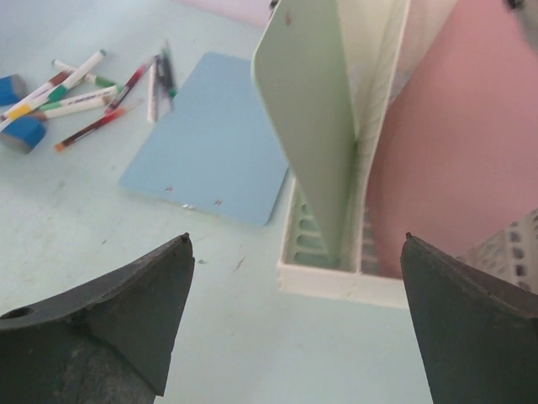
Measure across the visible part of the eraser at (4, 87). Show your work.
Physical size ≈ 4.4 cm
Opposite edges: (2, 77), (8, 104)
Apparent size = √((8 - 2)² + (104 - 77)²) = 28 px
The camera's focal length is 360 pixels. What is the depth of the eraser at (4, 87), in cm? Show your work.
Depth = focal length × physical size / apparent size = 360 × 4.4 / 28 = 56.6 cm
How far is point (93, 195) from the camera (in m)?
0.50
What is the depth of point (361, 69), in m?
0.46
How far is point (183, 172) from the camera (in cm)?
52.2
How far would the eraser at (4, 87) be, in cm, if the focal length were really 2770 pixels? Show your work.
Depth = focal length × physical size / apparent size = 2770 × 4.4 / 28 = 435.3 cm
